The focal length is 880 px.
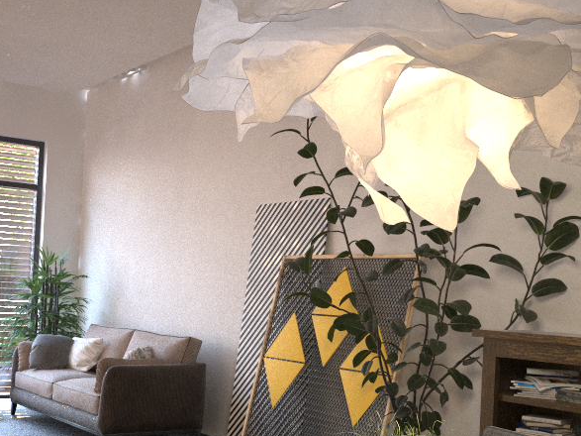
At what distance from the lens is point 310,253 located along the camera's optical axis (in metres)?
5.44

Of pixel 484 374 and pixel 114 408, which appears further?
pixel 114 408

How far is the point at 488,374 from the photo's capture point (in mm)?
4484

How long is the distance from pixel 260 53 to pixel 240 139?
0.67 feet

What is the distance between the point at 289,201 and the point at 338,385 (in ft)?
4.96

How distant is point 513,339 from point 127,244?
18.2 ft

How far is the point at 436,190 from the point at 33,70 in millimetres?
7821

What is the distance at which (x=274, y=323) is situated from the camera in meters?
6.63

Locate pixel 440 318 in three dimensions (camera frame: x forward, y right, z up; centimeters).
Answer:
(464, 80, -53)

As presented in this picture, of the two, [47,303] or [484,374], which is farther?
[47,303]

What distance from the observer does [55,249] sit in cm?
997

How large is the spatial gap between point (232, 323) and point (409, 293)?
2710 mm

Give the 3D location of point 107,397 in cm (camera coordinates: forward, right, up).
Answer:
(670, -142, -139)

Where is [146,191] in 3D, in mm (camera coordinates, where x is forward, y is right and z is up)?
(8817, -1440, 259)

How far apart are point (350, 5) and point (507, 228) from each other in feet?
12.4

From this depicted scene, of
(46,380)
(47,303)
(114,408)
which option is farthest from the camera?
(47,303)

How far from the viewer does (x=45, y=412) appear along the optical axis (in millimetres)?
7710

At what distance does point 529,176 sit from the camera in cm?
493

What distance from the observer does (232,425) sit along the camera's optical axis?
22.4ft

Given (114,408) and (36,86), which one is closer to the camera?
(114,408)

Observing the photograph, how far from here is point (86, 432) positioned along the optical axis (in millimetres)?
7625

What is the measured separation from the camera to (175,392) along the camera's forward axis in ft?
23.0

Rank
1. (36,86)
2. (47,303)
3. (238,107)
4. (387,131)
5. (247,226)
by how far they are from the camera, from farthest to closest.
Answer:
(36,86)
(47,303)
(247,226)
(238,107)
(387,131)
